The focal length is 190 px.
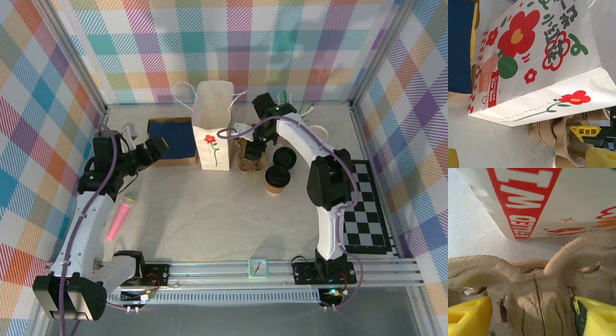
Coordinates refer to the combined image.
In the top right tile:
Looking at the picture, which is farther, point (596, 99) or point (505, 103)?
point (505, 103)

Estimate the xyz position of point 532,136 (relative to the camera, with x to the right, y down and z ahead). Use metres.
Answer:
(0.001, 0.128, 0.460)

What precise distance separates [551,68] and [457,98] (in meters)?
0.18

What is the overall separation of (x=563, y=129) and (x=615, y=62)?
0.575 ft

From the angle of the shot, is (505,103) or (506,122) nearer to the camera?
(505,103)

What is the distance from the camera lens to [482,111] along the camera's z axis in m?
0.32

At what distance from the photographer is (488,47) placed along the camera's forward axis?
1.237 ft

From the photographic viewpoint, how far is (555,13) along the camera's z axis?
0.25 m

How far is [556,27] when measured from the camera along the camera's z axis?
0.796 feet

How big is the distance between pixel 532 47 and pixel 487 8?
0.27 m

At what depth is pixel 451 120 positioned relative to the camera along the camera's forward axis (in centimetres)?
32.7

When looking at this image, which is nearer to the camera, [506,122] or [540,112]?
[540,112]

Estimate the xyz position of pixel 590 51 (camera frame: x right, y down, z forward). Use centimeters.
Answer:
(5.8, -3.2, 19.1)

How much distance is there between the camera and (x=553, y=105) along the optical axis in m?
0.27

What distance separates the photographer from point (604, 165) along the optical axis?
0.246 feet

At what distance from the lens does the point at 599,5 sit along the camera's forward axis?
0.29 m

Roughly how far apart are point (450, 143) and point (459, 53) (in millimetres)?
158
